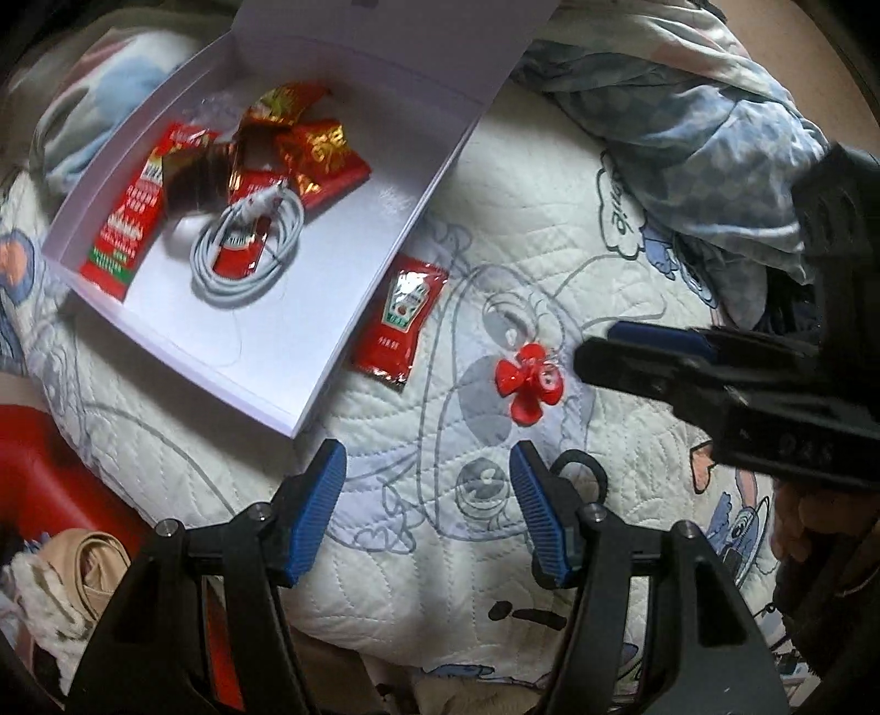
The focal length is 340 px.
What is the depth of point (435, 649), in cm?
16.6
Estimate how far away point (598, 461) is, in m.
0.224
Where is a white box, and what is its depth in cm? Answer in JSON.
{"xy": [413, 73], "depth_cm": 15.6}
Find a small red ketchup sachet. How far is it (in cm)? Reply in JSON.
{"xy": [386, 346], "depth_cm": 19.8}
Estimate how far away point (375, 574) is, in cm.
17.0
